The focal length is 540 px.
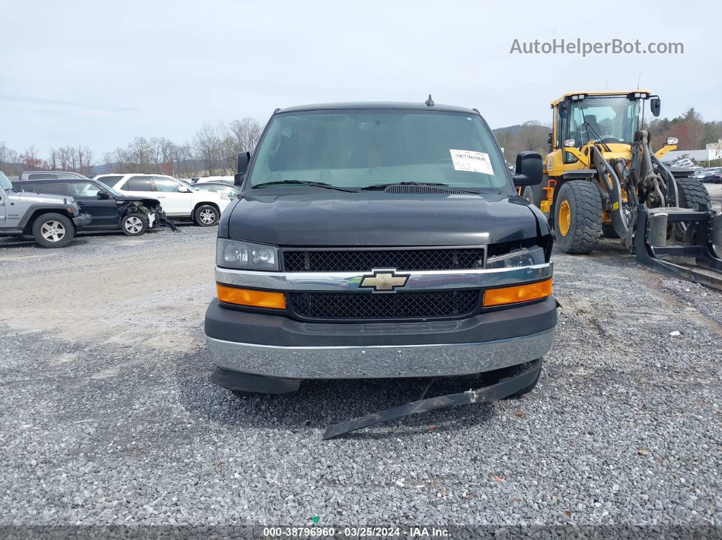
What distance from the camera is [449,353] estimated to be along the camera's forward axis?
2697 mm

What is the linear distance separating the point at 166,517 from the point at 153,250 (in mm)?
9850

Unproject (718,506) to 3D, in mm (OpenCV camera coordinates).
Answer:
(1530, 1011, 2291)

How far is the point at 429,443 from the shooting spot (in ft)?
9.41

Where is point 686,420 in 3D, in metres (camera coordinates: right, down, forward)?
(1.85, 0.85, 3.05)

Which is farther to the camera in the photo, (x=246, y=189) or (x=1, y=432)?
(x=246, y=189)

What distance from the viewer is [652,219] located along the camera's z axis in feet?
23.4

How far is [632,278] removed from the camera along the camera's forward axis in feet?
22.6

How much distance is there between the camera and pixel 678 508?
7.50 feet

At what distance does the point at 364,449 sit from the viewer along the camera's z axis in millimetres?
2812

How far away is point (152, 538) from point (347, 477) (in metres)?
0.88

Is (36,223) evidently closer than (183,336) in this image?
No

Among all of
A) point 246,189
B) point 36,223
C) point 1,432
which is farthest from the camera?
point 36,223

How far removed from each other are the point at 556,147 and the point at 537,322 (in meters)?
8.57

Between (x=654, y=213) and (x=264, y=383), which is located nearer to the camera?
(x=264, y=383)

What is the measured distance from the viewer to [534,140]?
22.9m

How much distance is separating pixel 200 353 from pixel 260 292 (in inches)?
72.6

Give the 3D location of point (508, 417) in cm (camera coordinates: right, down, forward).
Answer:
(87, 86, 314)

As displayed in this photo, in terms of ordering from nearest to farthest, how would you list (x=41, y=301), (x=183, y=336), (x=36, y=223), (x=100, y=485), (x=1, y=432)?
1. (x=100, y=485)
2. (x=1, y=432)
3. (x=183, y=336)
4. (x=41, y=301)
5. (x=36, y=223)

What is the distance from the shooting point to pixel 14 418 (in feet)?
10.5

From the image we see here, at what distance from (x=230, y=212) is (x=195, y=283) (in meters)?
4.70

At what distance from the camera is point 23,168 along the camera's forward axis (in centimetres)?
5447

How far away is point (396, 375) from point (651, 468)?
1295mm
